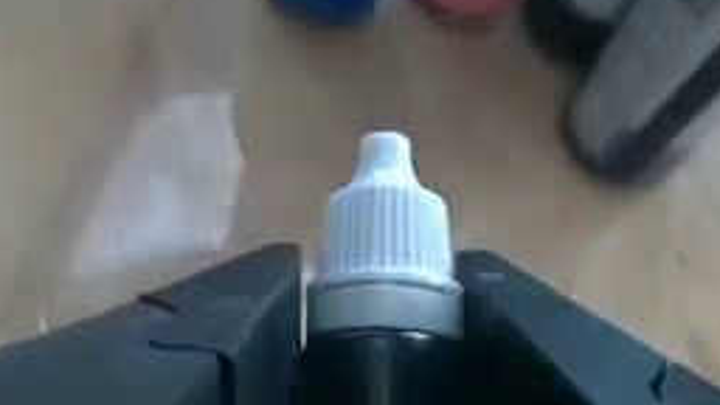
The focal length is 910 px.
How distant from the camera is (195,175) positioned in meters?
0.216

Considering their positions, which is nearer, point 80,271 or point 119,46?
point 80,271

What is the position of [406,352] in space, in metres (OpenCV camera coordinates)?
(0.004, 0.015, 0.091)

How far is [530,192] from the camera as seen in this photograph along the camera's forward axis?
0.773ft

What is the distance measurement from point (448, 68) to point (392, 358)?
165mm

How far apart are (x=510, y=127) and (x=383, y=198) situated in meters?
0.150

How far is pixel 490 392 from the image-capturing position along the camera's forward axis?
9.2 centimetres

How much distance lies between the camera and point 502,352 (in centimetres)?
8.8

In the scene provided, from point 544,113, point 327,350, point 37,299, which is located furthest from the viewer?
point 544,113

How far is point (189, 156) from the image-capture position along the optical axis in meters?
0.218

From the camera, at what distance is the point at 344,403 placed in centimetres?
9.0

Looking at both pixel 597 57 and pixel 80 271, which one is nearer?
pixel 80 271

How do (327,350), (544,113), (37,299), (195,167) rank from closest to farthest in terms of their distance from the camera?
1. (327,350)
2. (37,299)
3. (195,167)
4. (544,113)

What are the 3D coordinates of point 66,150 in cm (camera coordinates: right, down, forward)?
(-6.9, -1.2, 21.0)

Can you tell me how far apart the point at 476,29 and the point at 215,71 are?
7.5cm

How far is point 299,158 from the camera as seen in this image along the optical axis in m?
0.224

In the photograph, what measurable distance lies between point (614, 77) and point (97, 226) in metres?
0.126

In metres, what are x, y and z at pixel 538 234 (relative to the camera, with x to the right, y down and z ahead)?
(0.044, 0.007, 0.231)

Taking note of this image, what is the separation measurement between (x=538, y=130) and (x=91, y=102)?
0.116 meters

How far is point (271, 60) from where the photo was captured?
0.235 metres

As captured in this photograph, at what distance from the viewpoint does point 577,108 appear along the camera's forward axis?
239 mm

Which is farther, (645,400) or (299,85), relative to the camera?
(299,85)

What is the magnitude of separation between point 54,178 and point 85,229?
0.015 m
